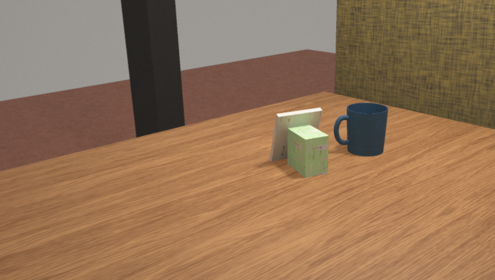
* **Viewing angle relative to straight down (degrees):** 71
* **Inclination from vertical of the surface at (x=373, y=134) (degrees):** 3
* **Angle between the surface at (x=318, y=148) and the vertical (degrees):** 0
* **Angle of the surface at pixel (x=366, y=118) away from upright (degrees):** 2
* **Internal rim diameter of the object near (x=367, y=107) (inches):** 3.0
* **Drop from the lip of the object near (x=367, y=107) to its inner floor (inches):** 3.4
